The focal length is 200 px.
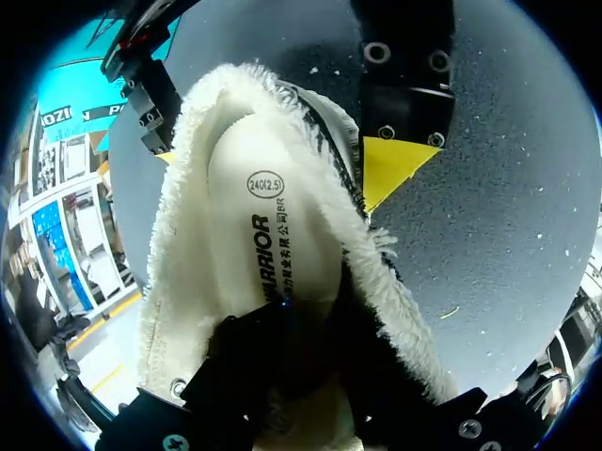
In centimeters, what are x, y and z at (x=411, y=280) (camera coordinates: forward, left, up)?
(8.9, -5.4, -2.5)

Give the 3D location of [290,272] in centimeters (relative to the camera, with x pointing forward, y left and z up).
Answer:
(9.0, 0.8, -2.0)

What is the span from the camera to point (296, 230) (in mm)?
83

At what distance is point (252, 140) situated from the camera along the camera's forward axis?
0.072 metres

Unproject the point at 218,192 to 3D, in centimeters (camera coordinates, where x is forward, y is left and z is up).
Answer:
(8.2, 3.9, 1.7)

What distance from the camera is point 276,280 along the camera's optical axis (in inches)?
3.66

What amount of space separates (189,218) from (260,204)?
0.031 meters

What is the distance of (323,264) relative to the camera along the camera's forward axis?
8.6cm

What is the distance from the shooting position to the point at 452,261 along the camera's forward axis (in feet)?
0.258

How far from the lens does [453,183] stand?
6.8 centimetres

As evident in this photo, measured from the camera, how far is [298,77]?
7.4cm

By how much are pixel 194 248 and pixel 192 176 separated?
3.0cm

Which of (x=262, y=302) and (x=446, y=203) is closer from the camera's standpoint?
(x=446, y=203)

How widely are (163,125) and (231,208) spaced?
0.170 ft

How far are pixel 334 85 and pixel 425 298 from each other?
11.5 centimetres

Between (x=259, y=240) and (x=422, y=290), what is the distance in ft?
0.286

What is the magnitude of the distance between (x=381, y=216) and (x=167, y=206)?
0.089 meters

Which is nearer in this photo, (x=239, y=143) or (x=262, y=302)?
(x=239, y=143)

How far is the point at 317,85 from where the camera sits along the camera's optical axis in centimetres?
7.3

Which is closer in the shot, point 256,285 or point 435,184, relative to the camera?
point 435,184

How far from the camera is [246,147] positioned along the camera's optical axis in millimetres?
74
